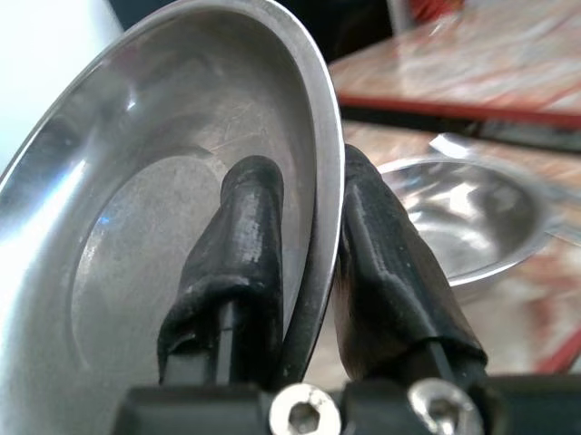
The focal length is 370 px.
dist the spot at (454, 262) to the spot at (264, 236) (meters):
0.196
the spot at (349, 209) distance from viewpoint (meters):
0.067
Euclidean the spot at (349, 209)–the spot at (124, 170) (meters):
0.146
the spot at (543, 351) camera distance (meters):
0.177
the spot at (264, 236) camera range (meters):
0.063
